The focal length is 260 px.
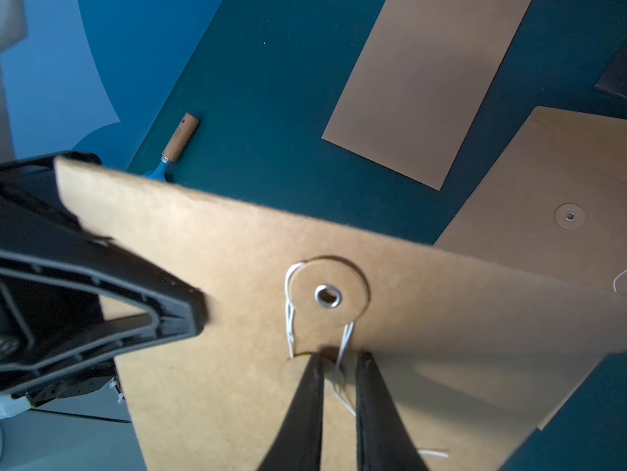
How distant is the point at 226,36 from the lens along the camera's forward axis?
47.6 cm

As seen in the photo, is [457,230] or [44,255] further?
[457,230]

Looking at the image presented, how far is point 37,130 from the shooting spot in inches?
18.61

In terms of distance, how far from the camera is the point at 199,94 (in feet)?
1.598

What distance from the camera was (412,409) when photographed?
0.339 ft

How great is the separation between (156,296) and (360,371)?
7.0 cm

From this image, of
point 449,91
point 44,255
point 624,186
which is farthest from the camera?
point 449,91

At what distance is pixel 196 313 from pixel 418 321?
0.244ft

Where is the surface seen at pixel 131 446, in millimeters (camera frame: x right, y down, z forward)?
(-279, 303, 456)

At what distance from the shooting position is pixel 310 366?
0.093m

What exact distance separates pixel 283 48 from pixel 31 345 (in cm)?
44.9

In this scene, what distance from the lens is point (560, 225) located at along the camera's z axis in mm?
243

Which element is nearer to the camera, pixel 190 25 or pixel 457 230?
pixel 457 230

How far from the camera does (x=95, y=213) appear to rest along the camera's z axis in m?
0.087

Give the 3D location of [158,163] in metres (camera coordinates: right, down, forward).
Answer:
(-0.284, -0.127, 0.511)

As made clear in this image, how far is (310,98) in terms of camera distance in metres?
0.385

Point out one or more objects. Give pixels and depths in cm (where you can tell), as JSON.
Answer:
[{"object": "white string", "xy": [345, 341]}, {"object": "round button", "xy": [328, 295], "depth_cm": 8.3}]

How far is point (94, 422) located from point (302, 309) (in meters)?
0.612
